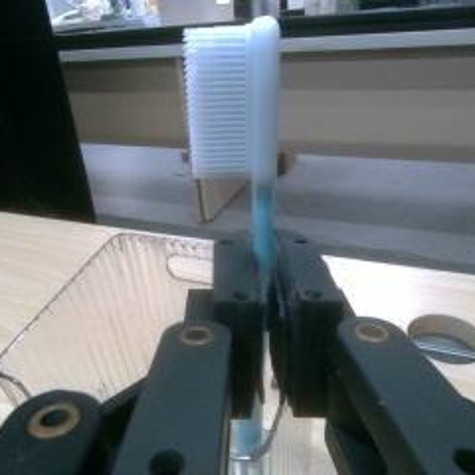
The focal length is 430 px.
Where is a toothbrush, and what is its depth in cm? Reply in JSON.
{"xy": [232, 54], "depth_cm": 8.3}
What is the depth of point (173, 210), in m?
2.11
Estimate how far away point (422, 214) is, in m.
1.74
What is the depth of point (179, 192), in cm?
230.2
